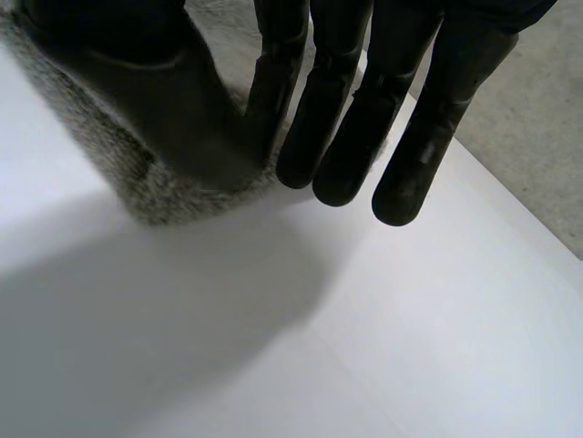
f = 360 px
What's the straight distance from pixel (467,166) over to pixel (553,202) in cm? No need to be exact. 16cm
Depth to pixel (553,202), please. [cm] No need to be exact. 54cm
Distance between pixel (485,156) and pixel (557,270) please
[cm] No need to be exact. 22cm
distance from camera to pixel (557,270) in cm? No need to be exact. 42cm
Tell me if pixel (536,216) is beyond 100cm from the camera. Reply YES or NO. NO
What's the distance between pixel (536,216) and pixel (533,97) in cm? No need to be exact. 18cm
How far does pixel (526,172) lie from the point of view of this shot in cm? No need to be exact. 55cm
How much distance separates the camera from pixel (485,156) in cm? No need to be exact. 58cm
